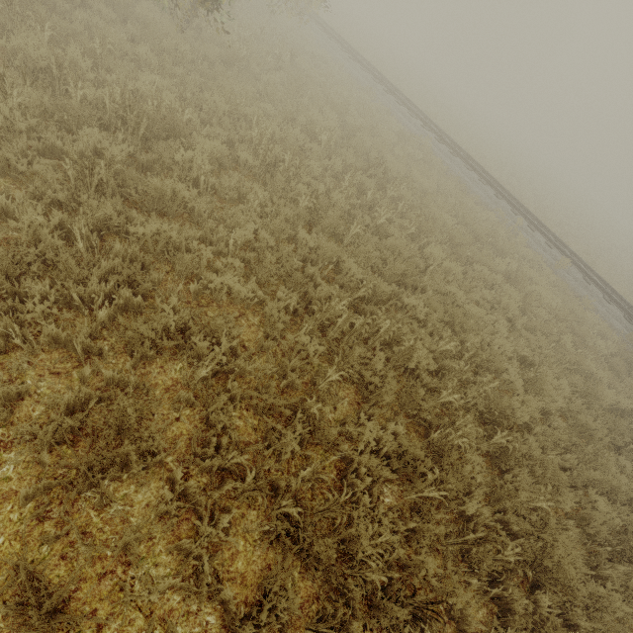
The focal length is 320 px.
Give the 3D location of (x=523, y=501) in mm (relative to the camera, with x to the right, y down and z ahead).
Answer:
(3176, 2843, 4852)

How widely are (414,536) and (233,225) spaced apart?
17.0ft

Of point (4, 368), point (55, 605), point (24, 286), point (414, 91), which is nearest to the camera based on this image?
point (55, 605)

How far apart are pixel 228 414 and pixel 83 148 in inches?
177

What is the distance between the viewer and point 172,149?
5.42m

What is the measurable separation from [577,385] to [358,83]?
56.6ft

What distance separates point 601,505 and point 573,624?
2.29m

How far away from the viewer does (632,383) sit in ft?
32.0

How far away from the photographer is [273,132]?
8000mm

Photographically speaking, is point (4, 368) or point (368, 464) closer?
point (4, 368)

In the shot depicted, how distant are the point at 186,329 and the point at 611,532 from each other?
24.7 ft

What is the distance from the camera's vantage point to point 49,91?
5090 millimetres

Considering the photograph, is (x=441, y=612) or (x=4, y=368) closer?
(x=4, y=368)

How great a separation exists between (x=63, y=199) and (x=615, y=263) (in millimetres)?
30266

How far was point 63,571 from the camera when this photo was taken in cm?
242

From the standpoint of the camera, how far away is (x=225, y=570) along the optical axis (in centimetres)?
287

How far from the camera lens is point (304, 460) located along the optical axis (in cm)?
382

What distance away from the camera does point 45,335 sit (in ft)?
10.1

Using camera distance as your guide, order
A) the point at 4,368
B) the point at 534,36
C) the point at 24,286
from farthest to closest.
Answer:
1. the point at 534,36
2. the point at 24,286
3. the point at 4,368

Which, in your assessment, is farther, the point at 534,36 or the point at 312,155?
the point at 534,36

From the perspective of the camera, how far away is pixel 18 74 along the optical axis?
5.06m

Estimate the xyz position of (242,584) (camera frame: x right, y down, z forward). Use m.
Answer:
(-0.67, 2.43, 2.88)

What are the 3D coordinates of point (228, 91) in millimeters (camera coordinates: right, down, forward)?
(-2013, -5174, 7277)
